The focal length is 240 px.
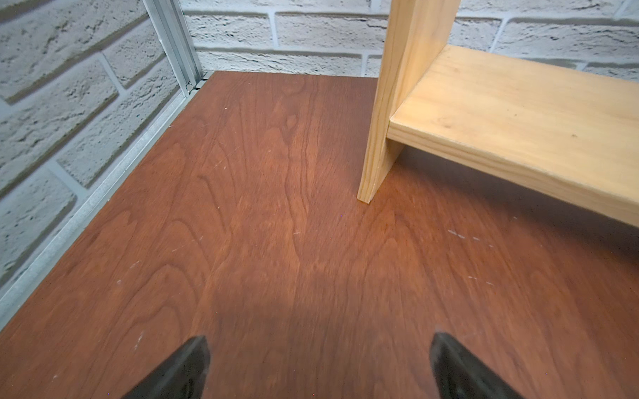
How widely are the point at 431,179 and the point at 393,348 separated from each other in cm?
15.2

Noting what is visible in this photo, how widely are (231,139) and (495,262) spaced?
0.912ft

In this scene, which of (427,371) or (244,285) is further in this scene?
(244,285)

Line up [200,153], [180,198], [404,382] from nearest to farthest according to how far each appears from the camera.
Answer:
[404,382] → [180,198] → [200,153]

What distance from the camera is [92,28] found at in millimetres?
272

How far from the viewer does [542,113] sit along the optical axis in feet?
0.541

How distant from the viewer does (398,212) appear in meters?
0.208

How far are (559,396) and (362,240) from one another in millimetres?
138

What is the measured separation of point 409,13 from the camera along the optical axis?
0.119 metres

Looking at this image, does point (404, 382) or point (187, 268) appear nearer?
point (404, 382)

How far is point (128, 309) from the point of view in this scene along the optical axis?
0.532 feet

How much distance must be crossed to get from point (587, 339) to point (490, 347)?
0.206ft

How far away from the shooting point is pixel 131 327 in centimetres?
15.5

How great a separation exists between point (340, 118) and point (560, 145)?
0.684 feet

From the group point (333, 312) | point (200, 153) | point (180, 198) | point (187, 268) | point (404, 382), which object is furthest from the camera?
point (200, 153)

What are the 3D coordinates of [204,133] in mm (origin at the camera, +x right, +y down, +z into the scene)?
(-136, -73, 287)

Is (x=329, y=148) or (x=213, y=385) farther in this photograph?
(x=329, y=148)

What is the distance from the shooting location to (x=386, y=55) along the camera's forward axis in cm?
13.5

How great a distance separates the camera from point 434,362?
90mm

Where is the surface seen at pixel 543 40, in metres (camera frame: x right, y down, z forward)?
(0.314, -0.209, 0.340)

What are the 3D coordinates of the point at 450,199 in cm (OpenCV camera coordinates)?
(11.9, 0.0, 21.6)

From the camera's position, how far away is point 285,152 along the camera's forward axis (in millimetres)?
263

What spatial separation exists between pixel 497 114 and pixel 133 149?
1.354ft
